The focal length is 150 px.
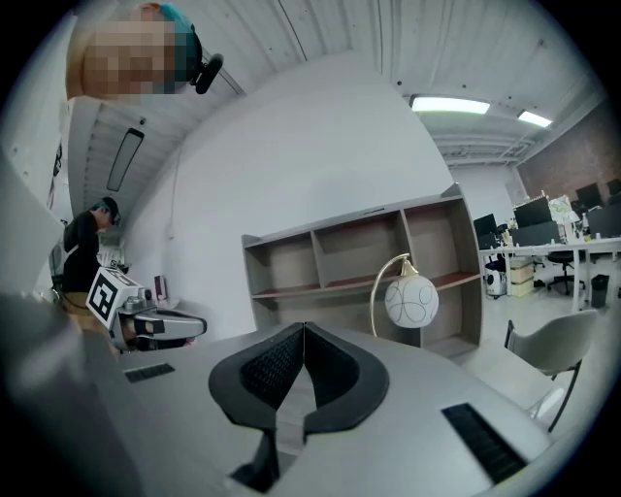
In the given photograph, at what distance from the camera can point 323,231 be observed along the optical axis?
57.2cm

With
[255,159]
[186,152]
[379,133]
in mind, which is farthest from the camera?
[186,152]

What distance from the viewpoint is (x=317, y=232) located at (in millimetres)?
556

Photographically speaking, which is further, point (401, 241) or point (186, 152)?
point (186, 152)

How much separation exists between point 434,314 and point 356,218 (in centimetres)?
36.0

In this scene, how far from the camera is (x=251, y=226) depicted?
2.534 feet

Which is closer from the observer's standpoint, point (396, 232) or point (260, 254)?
point (396, 232)

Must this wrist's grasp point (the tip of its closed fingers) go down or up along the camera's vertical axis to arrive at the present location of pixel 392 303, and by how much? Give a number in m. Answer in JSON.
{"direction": "down", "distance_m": 0.079}

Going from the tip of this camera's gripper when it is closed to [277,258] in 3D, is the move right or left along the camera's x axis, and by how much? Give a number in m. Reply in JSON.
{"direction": "left", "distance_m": 0.149}

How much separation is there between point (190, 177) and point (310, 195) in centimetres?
122.8

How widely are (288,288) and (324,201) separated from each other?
42.7cm

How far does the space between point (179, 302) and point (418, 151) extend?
1.948 m

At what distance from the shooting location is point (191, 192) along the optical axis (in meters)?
1.016

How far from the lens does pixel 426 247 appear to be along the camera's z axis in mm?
514

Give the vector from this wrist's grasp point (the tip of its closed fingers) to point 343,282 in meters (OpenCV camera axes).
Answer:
(0.132, 0.078, 0.428)

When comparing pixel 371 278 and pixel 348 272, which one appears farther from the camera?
pixel 348 272

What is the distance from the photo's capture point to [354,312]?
1.904 feet

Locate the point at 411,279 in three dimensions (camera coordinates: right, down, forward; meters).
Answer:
(0.245, 0.074, 0.306)

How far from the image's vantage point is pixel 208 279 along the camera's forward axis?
34.06 inches

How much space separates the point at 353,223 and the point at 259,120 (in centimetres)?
104.8

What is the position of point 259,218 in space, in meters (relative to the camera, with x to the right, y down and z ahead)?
(-0.270, -0.158, 0.759)

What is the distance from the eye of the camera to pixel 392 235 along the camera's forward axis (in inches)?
22.19

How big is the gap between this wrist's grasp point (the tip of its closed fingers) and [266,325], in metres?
0.625

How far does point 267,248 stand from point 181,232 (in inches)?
36.60

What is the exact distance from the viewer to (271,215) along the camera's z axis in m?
0.738

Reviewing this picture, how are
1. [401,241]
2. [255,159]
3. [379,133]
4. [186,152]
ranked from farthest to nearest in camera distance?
[186,152] > [255,159] > [379,133] > [401,241]

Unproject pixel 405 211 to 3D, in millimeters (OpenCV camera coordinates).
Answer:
(340, -132, 461)
